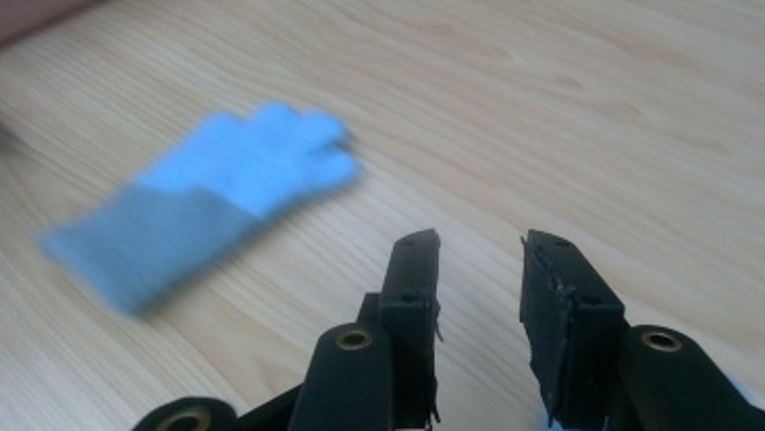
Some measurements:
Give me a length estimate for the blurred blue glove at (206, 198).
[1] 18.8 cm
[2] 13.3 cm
2
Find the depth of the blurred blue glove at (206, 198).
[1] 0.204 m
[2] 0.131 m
1
